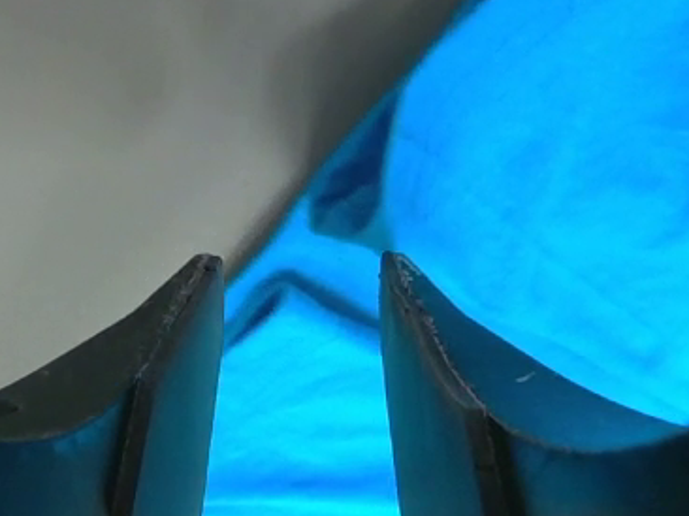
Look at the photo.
| TCP to the blue cloth at column 595, row 164 along tool axis | 0.047 metres |
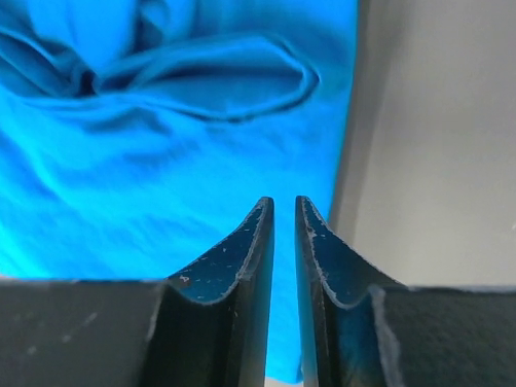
| TCP to the blue cloth at column 160, row 47 along tool axis | 0.071 metres |
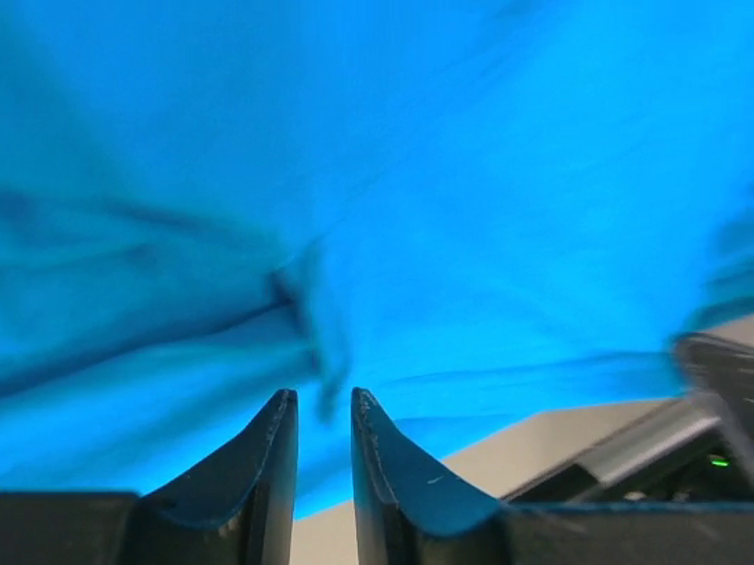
| TCP to the blue cloth at column 153, row 214 along tool axis | 0.020 metres |
